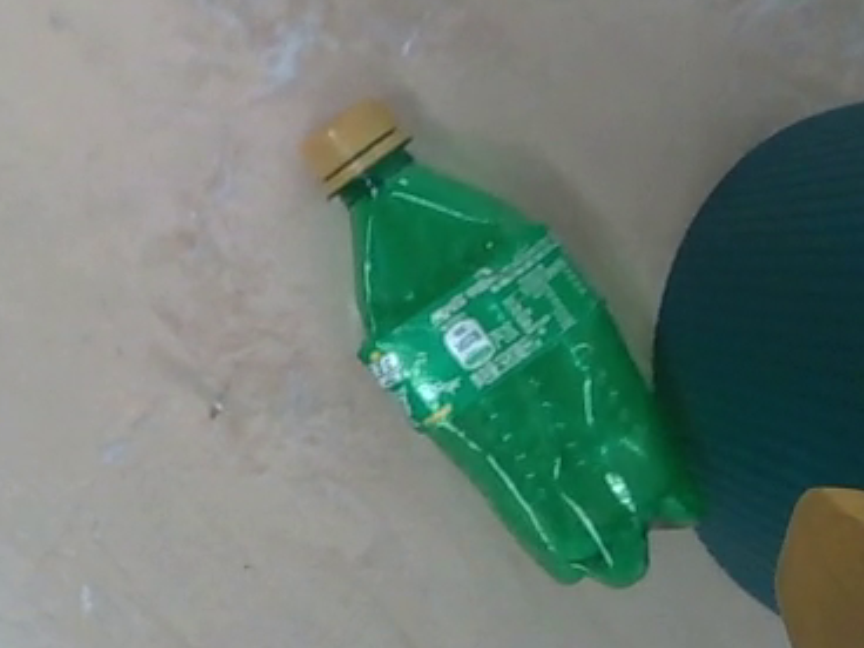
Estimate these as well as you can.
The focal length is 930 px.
Q: Measured only along the gripper's pointing direction, how far away from the fingertips is the green bottle at pixel [494, 343] (millimetres)? Format: JSON
A: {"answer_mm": 153}
Q: How far does the green bottle at pixel [494, 343] sit to either side of the jaws (millimetres)? Format: JSON Use signs: + is right.
A: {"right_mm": 50}
